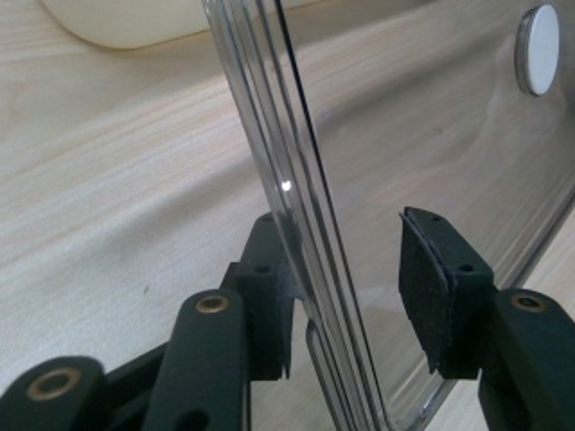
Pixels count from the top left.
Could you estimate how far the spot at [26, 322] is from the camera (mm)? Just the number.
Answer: 121
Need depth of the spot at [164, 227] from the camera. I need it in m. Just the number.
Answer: 0.147
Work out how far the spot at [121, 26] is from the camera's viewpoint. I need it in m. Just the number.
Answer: 0.159
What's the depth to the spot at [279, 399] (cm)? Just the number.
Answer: 13.3
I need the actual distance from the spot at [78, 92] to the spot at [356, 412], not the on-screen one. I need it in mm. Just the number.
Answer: 154
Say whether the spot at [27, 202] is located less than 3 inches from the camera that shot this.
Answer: No.
